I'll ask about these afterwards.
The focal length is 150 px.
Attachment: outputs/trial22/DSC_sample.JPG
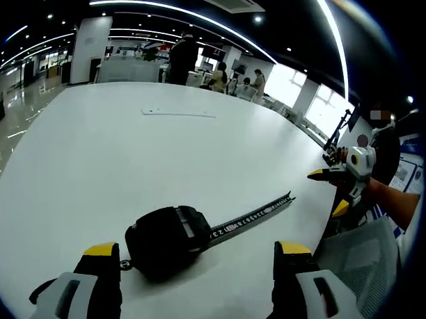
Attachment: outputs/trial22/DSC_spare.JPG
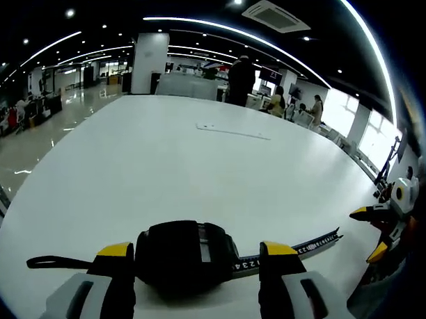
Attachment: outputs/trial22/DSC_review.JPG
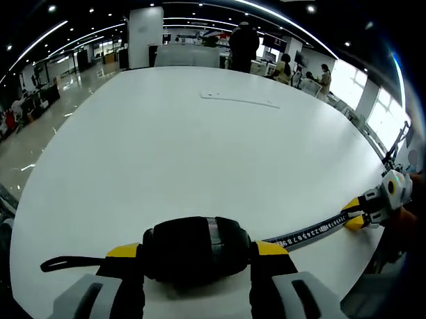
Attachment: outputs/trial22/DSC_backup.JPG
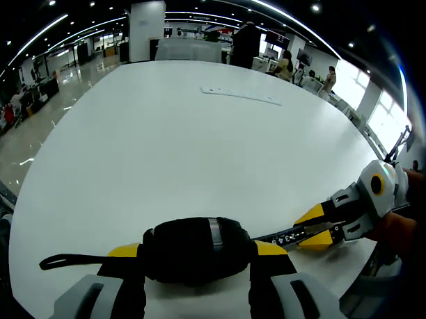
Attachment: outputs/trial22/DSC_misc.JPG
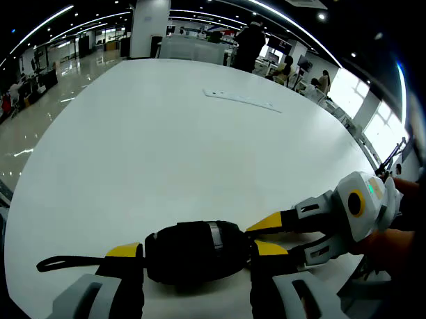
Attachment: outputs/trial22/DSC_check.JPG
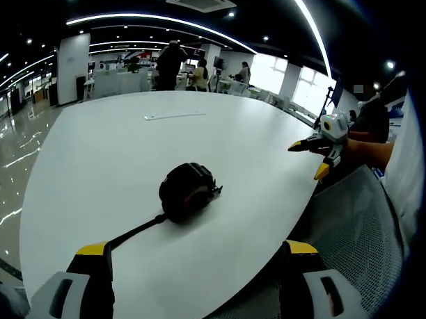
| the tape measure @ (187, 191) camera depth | 19.0 centimeters. |
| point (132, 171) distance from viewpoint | 28.6 centimeters. |
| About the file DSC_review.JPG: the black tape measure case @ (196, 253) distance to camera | 6.8 centimeters. |
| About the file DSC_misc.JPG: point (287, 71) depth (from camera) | 250.8 centimeters. |
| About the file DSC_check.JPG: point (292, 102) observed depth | 460.5 centimeters. |
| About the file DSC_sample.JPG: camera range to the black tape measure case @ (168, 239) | 9.6 centimeters. |
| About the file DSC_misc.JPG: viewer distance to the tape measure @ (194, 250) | 7.3 centimeters. |
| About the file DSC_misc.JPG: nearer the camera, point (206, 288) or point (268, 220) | Point (206, 288). |
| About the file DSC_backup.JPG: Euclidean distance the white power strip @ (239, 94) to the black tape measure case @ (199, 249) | 48.3 centimeters. |
